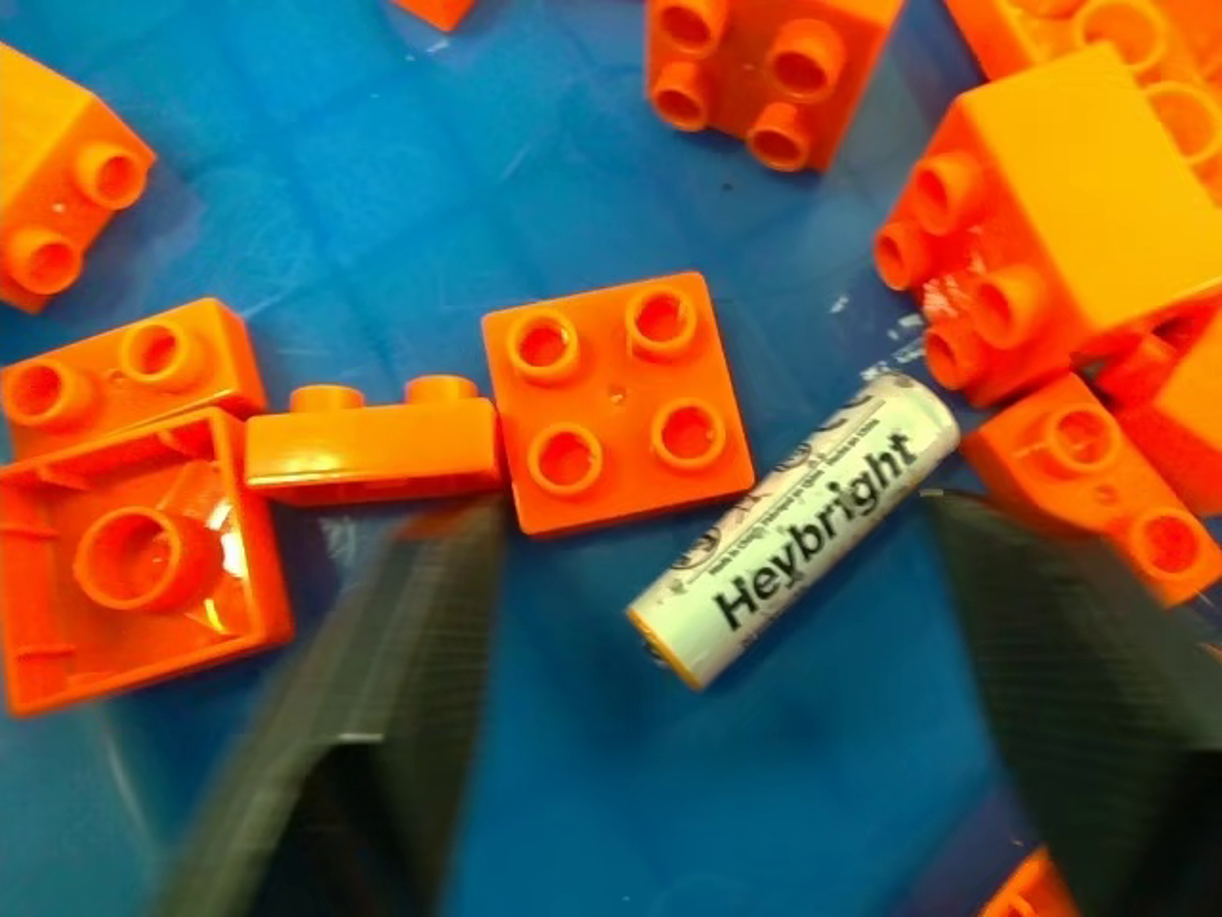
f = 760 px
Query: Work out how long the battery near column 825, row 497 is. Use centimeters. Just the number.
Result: 5.0
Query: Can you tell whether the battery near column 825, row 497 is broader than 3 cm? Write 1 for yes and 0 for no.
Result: 0
